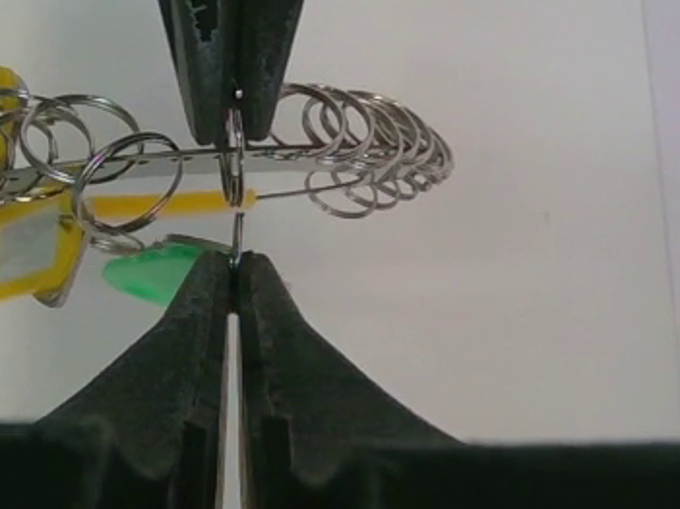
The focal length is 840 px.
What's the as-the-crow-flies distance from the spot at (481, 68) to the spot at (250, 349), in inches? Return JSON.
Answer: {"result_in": 21.3}
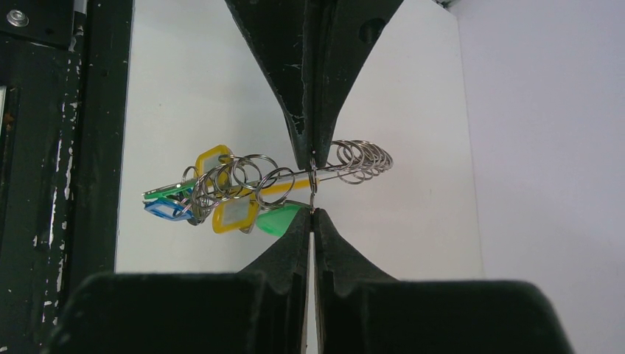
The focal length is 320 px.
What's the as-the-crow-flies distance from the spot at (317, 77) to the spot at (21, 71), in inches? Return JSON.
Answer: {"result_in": 12.3}
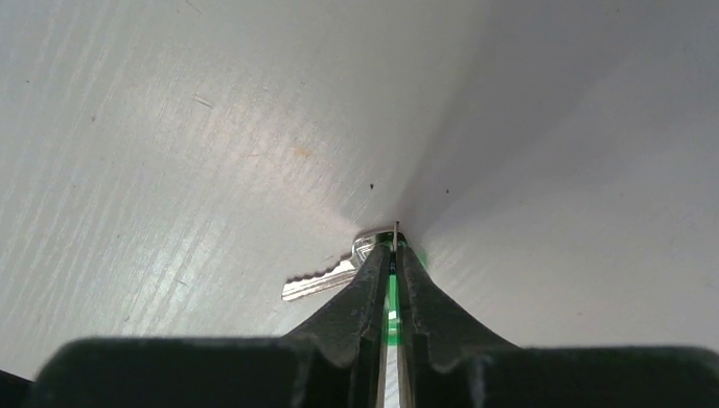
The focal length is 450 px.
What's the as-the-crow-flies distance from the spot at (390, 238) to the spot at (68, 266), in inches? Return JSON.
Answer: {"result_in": 4.7}
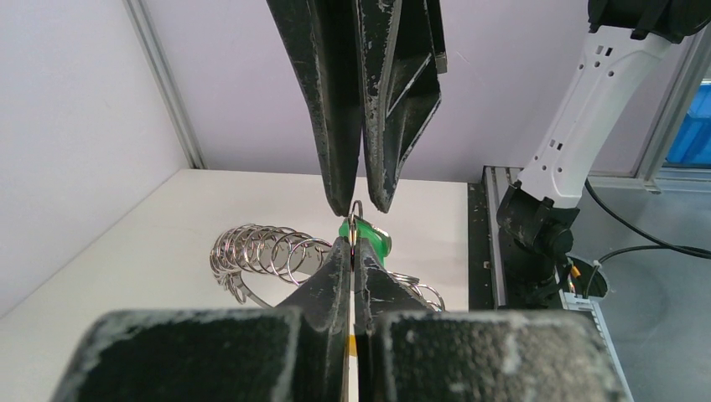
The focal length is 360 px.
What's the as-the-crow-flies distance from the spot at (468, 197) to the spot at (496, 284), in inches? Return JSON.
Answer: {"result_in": 9.3}
